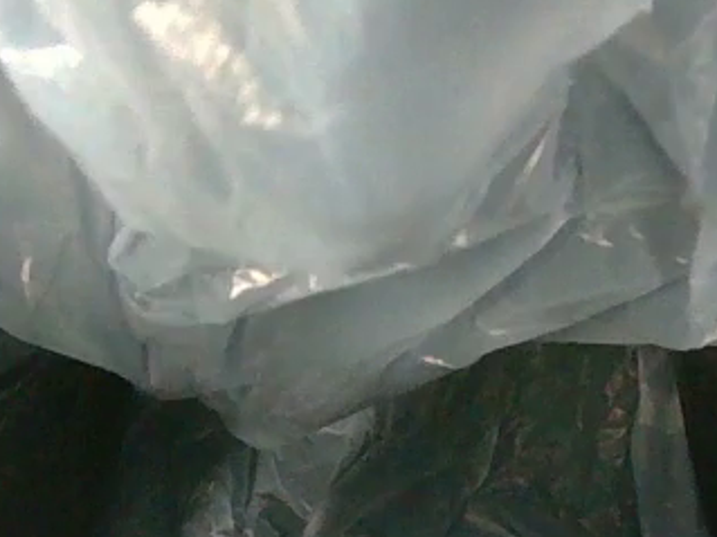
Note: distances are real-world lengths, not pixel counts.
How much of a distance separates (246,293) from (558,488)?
2.06 inches

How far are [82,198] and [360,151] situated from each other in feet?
0.101

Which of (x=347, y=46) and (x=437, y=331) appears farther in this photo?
(x=437, y=331)

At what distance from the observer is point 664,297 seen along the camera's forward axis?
98 millimetres

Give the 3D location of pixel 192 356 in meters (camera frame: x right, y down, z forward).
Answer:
(-0.017, 0.009, 0.105)

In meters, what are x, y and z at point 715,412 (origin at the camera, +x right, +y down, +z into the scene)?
(0.046, 0.018, 0.122)

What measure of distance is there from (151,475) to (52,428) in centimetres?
1.6

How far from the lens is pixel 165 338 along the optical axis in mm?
102

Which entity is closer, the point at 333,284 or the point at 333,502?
the point at 333,284

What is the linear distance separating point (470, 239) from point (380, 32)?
0.023 metres

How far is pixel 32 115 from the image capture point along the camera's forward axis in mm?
95

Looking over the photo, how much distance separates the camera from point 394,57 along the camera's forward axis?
0.265 feet

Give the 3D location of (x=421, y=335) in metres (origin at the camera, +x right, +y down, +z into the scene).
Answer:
(0.007, 0.007, 0.101)

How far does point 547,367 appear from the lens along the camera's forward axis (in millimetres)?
127

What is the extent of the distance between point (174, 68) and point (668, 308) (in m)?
0.054

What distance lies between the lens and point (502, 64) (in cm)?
8.2

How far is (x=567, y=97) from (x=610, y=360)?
0.051m

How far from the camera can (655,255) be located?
3.76 inches

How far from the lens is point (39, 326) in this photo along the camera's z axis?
0.106 m

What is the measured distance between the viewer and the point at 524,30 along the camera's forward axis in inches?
3.18

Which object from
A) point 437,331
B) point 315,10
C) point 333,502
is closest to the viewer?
point 315,10

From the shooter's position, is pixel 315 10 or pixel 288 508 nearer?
pixel 315 10

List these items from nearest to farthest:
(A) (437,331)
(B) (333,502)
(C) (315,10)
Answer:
(C) (315,10)
(A) (437,331)
(B) (333,502)
